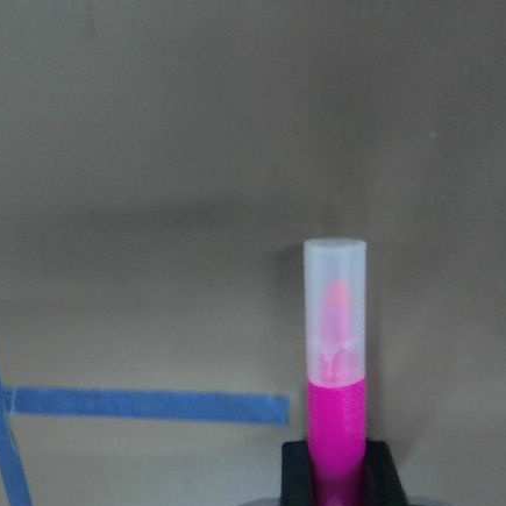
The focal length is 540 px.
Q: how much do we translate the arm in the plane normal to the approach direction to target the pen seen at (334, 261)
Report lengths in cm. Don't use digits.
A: Left zero centimetres and up seven centimetres
